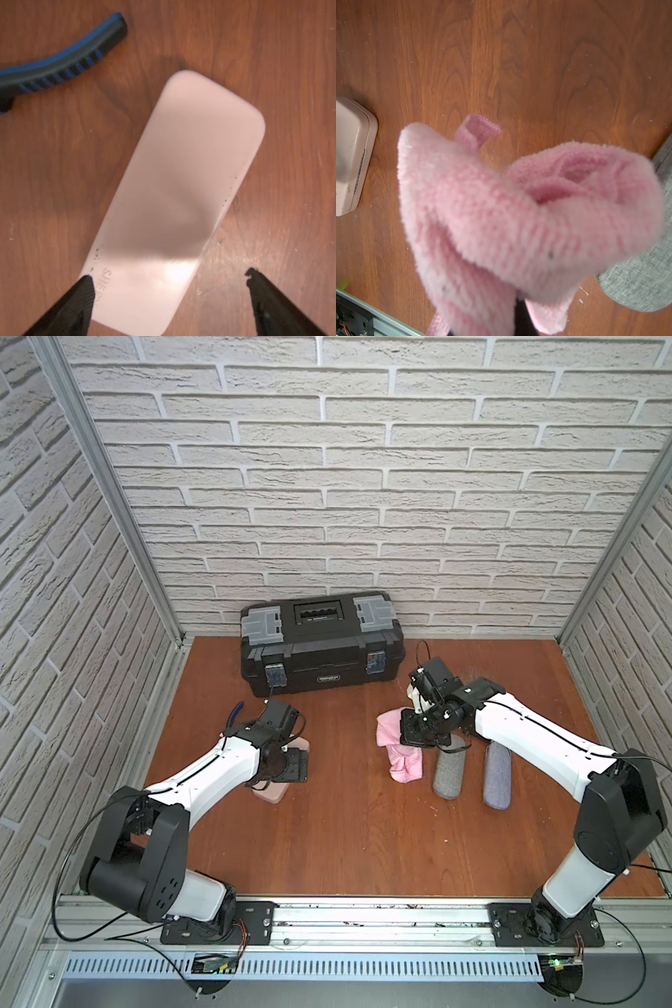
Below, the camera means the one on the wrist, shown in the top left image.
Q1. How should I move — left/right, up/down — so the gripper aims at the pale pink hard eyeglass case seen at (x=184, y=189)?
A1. right: 0.01 m, up: 0.02 m

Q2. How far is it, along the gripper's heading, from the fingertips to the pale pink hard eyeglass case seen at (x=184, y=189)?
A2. 0.04 m

